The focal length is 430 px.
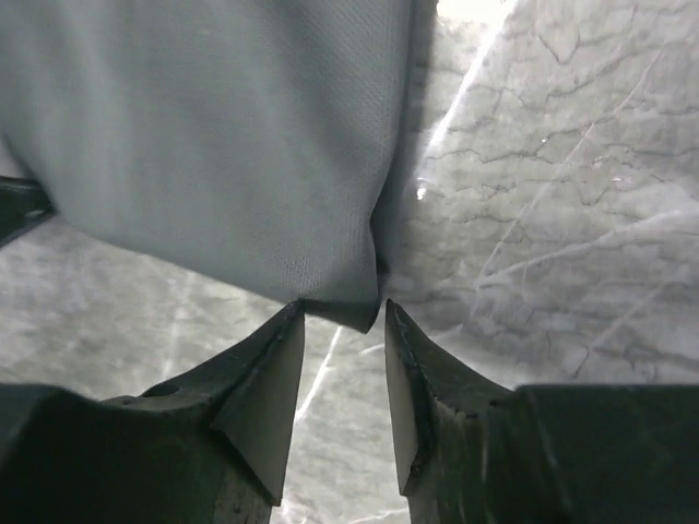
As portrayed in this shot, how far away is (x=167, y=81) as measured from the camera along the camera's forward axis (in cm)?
15.7

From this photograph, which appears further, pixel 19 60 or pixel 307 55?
pixel 19 60

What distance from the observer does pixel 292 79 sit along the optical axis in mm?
134

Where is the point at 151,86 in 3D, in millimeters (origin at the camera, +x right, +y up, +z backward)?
(-79, 66, -161)

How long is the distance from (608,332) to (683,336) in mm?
18

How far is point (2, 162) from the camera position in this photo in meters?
0.224

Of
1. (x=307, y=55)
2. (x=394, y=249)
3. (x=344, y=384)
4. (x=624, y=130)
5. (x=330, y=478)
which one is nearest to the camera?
(x=624, y=130)

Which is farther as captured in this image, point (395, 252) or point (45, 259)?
point (45, 259)

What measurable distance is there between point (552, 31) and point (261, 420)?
4.52 inches

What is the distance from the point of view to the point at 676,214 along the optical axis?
10.9 cm

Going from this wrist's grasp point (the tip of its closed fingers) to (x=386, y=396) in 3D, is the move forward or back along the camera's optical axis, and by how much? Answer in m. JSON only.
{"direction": "forward", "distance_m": 0.029}

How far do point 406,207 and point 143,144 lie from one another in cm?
11.5

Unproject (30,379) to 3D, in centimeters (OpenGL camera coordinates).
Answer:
(-27.2, -9.9, -35.2)

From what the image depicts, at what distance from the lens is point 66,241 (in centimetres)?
24.5

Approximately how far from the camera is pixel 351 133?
0.133m

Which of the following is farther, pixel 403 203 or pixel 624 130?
pixel 403 203

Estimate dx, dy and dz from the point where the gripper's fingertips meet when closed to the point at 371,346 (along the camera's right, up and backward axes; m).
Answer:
(0.011, -0.016, -0.022)

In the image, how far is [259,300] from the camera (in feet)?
0.626

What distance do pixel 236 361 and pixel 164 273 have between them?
0.469 feet

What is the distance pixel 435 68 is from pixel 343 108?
1.15 inches

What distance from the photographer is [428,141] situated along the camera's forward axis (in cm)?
13.0

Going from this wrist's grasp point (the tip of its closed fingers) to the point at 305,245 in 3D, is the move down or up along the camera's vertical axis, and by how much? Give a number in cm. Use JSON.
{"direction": "up", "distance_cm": 2.4}

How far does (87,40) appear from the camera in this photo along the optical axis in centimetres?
17.0

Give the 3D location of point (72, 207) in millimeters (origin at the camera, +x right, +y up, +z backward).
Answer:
(-145, 26, -216)

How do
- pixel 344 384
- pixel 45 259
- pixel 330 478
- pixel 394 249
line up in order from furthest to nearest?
pixel 45 259 > pixel 330 478 > pixel 344 384 > pixel 394 249

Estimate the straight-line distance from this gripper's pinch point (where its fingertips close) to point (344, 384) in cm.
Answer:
5.2

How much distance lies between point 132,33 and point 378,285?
13.0 centimetres
